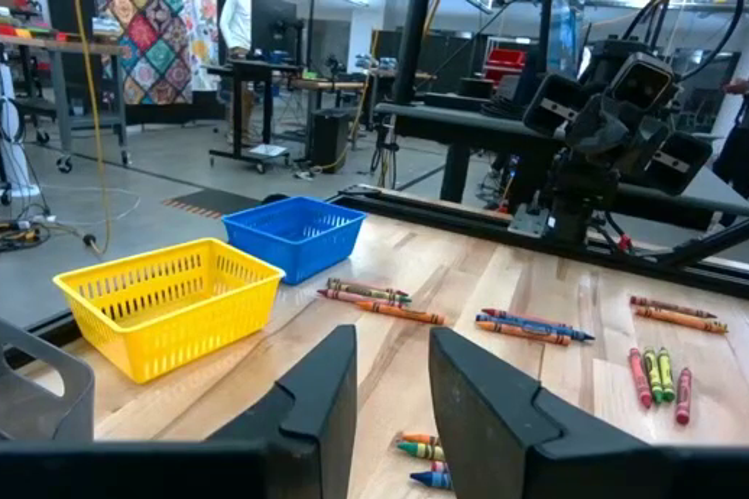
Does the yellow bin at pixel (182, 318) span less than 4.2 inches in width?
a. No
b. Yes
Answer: a
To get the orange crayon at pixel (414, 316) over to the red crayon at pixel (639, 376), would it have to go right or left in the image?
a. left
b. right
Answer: b
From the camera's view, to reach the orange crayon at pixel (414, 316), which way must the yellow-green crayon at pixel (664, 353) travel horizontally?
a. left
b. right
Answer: a
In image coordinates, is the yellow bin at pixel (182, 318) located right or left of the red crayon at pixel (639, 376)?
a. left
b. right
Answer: a
